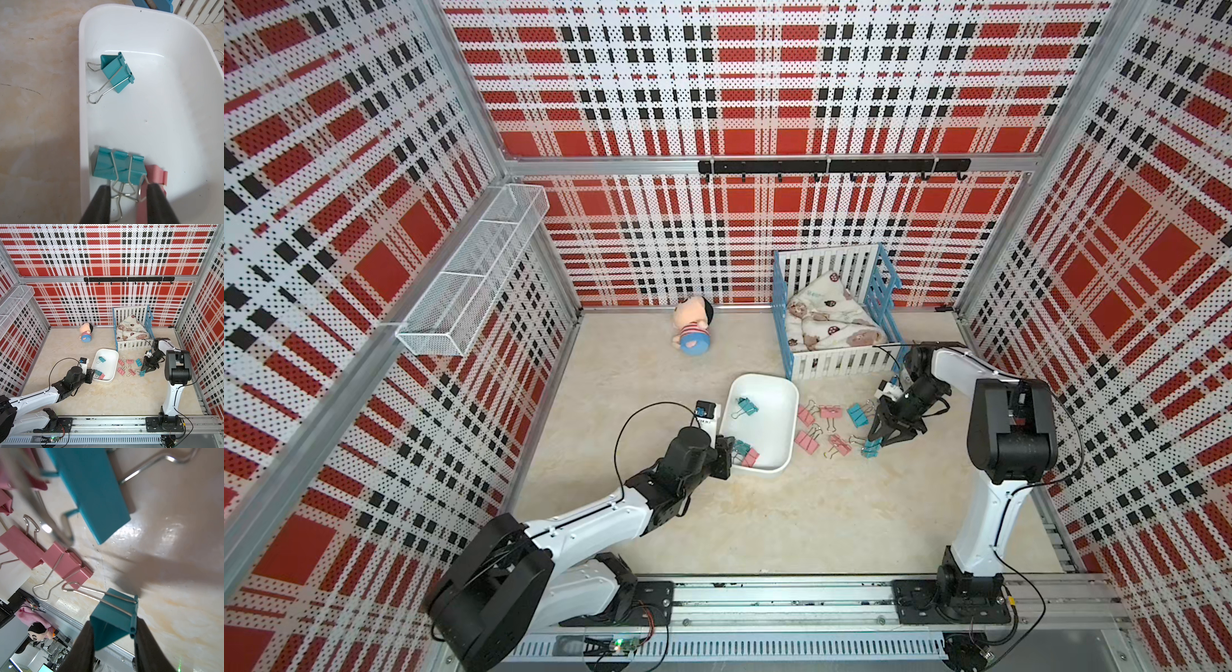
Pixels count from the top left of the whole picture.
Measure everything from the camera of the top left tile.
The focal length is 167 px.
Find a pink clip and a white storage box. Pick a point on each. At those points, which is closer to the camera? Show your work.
Pink clip: pixel (155, 176), depth: about 16.6 cm
White storage box: pixel (183, 120), depth: about 22.7 cm
Depths: 16.6 < 22.7
Closer: pink clip
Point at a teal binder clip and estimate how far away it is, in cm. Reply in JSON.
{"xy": [115, 72], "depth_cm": 19.2}
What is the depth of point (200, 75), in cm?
21.9
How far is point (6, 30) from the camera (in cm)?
22.6
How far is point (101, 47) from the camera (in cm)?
23.9
